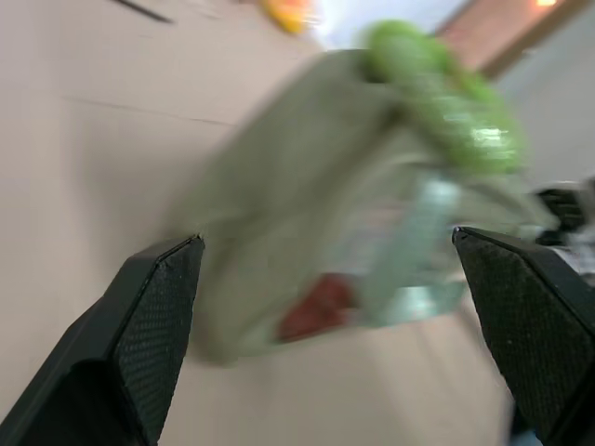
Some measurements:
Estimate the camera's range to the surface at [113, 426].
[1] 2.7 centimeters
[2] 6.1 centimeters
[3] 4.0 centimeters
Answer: [2]
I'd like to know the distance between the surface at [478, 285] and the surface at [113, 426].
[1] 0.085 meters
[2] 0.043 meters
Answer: [1]
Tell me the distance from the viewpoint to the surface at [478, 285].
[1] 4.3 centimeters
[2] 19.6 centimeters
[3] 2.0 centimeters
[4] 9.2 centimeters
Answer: [4]
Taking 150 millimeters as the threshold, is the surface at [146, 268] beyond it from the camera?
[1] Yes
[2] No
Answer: [2]
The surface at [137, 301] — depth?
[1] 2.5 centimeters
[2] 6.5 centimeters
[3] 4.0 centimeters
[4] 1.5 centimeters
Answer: [2]
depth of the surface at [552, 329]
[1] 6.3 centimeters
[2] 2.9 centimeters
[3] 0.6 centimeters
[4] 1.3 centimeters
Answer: [1]
